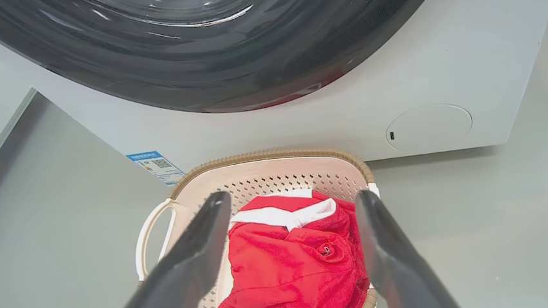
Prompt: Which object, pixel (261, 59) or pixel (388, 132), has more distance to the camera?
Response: pixel (388, 132)

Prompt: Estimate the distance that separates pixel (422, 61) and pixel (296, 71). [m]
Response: 0.134 metres

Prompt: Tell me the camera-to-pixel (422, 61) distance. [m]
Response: 0.336 metres

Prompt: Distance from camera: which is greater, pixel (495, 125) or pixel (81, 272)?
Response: pixel (81, 272)

